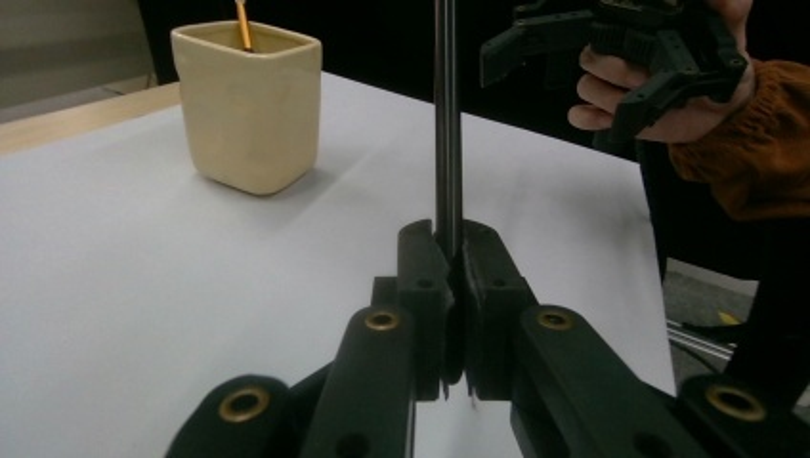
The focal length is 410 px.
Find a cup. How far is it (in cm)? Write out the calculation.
Location: (249, 90)
Edges: (182, 107), (319, 107)
Size in the image = 319 - 182 = 137 px
Physical size ≈ 9.8 cm
Depth = focal length · physical size / size in the image = 410 · 9.8 / 137 = 29.3 cm
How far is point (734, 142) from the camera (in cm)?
29.8
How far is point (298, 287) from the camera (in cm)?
25.5
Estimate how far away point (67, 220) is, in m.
0.269
